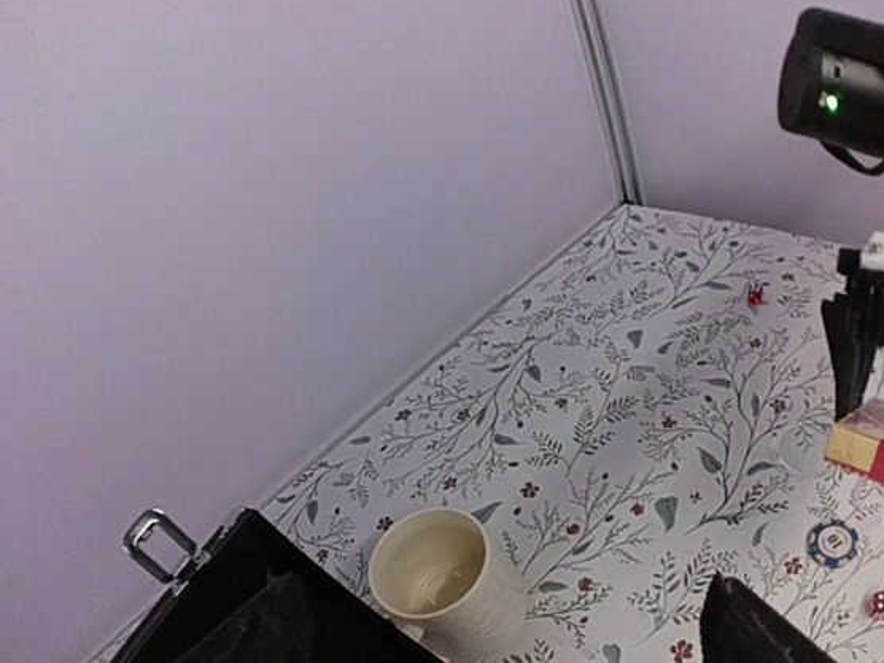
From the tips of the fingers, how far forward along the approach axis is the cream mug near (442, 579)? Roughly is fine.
22 cm

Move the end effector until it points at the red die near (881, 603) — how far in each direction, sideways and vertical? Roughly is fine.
27 cm to the right, 21 cm down

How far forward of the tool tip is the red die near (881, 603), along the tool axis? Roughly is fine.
12 cm

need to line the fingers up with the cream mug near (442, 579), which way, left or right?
left

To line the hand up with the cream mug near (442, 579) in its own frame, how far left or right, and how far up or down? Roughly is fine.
5 cm to the left, 27 cm down

